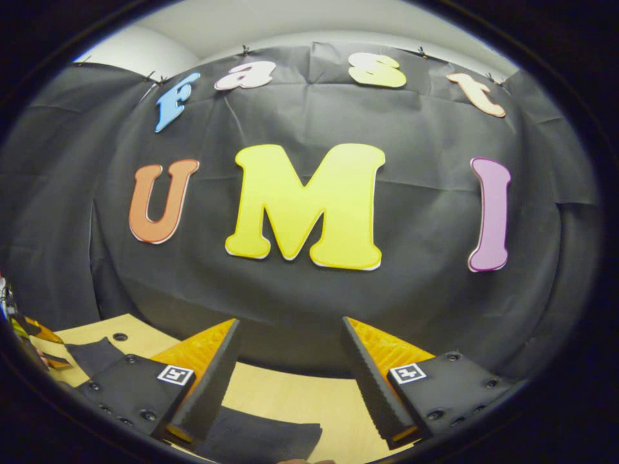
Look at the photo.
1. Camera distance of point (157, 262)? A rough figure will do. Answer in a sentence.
The estimated depth of point (157, 262) from the camera is 0.51 m.
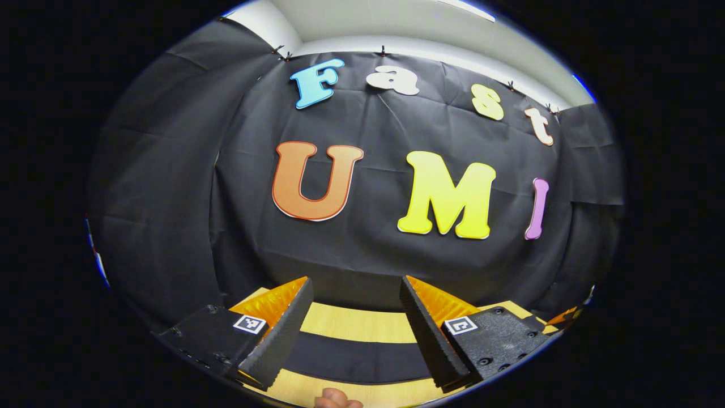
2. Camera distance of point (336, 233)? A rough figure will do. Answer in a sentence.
The estimated depth of point (336, 233) from the camera is 0.52 m.
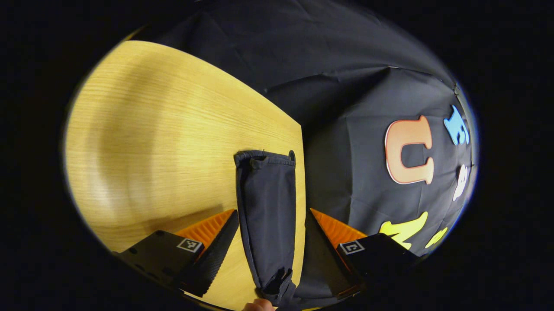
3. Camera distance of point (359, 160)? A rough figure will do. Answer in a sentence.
The estimated depth of point (359, 160) from the camera is 0.40 m.
